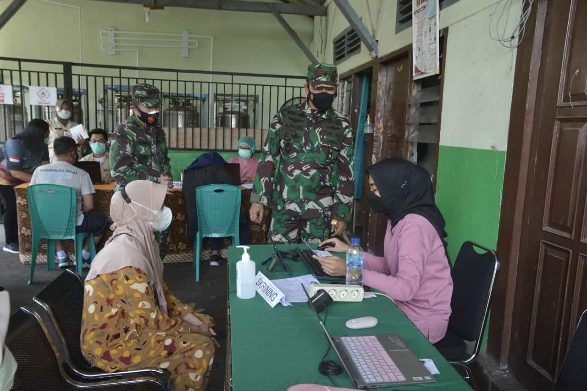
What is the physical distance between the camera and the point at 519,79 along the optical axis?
212cm

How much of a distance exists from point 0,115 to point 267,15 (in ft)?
17.0

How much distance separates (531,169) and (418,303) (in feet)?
3.30

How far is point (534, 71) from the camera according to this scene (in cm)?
205

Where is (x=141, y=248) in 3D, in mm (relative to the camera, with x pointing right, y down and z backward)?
(-576, 199, -1609)

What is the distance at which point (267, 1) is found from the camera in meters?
8.07

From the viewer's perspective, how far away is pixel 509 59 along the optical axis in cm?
222

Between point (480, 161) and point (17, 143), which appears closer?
point (480, 161)

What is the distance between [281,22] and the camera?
655 centimetres

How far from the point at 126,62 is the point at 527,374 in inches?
317

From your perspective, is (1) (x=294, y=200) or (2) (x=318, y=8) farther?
(2) (x=318, y=8)

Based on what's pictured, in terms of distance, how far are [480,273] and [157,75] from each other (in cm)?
764

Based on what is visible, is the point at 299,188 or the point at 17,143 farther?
the point at 17,143

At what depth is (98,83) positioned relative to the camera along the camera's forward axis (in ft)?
26.1

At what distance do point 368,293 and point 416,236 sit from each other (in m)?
0.27

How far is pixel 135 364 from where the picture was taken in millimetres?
1445

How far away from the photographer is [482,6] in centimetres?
243

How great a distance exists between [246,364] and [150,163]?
268 cm

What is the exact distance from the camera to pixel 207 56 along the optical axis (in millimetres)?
8062

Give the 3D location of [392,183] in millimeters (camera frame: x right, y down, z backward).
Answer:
(390, -49, -1679)

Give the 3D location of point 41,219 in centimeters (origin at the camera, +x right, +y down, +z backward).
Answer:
(-203, 20, -343)

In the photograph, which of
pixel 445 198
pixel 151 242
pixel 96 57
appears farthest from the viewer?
pixel 96 57

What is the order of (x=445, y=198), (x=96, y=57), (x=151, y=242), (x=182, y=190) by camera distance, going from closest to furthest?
(x=151, y=242), (x=445, y=198), (x=182, y=190), (x=96, y=57)
